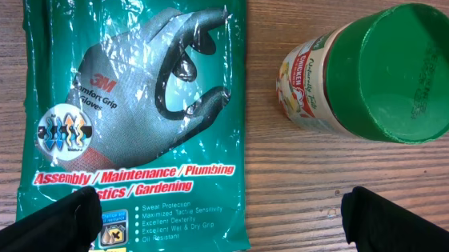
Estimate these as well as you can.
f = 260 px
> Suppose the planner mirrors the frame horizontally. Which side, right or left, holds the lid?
Left
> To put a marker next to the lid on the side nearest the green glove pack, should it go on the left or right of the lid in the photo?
Left
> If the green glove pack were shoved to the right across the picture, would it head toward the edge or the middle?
The middle
